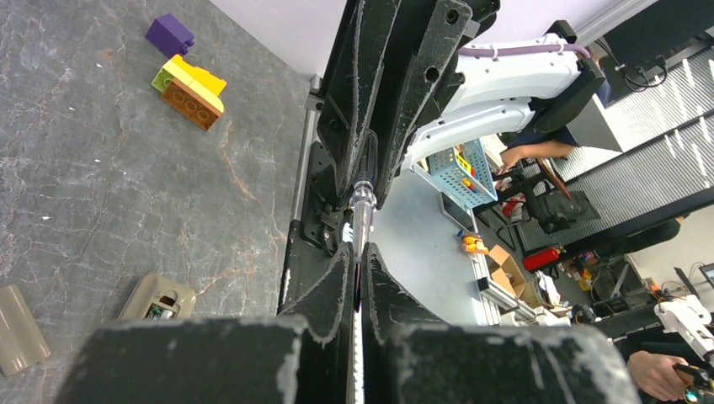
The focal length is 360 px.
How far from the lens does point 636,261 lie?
4011 mm

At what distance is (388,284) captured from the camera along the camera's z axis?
0.097m

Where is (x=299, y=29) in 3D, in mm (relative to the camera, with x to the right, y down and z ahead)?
(-116, -318, 664)

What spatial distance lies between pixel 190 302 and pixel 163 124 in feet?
0.696

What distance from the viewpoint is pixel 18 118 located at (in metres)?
0.304

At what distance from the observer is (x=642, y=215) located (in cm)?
342.4

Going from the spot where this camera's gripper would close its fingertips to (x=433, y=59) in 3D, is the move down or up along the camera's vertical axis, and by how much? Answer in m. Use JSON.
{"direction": "up", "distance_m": 0.099}

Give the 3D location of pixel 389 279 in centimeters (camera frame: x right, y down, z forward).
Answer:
(0.7, 2.1, 10.1)

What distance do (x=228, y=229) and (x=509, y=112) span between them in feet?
1.237

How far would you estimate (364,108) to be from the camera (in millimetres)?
189

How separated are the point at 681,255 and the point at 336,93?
4.792 metres

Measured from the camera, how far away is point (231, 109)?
0.507 m

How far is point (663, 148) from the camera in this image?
3.387 metres

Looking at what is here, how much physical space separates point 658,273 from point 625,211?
89.5 cm

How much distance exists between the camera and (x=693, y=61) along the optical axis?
293.8 centimetres

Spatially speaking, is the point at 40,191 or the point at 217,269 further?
the point at 217,269

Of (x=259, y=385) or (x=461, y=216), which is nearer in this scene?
(x=259, y=385)

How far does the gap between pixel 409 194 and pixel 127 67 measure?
0.552 metres

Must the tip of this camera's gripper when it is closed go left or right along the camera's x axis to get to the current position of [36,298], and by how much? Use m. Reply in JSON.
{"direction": "left", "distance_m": 0.231}

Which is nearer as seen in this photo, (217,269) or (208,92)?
(217,269)

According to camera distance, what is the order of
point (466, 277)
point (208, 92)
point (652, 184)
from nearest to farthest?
1. point (208, 92)
2. point (466, 277)
3. point (652, 184)

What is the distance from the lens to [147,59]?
0.439 m

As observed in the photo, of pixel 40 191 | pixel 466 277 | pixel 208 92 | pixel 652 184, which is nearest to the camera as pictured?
pixel 40 191

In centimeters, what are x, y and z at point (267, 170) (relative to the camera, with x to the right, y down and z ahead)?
(-13.1, -4.5, 50.1)

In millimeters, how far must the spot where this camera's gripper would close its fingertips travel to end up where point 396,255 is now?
501

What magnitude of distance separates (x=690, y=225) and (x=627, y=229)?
755 mm

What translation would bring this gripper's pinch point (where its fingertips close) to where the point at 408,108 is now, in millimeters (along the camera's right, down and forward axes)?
(27, -69, 47)
